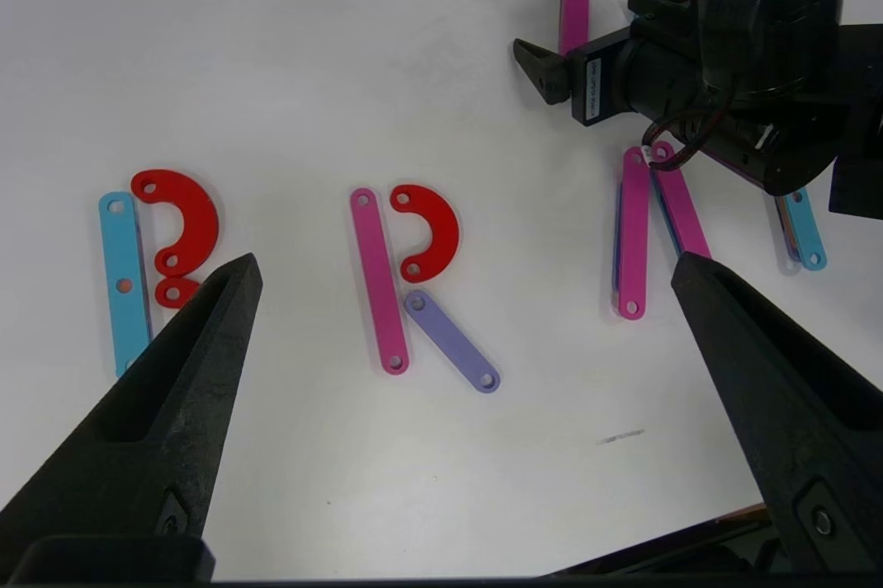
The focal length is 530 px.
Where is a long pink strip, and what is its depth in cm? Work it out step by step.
Location: (632, 225)
Edge pixels: (628, 319), (636, 147)
Size in pixels = √((636 - 628)² + (319 - 147)²) = 172 px
Real size ≈ 13.1 cm
Distance from the camera = focal length · real size / size in pixels = 530 · 13.1 / 172 = 40.4 cm
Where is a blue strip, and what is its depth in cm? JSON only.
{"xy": [123, 254], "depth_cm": 33.1}
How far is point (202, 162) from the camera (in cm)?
35.8
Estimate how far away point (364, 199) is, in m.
0.37
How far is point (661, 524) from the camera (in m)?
0.37
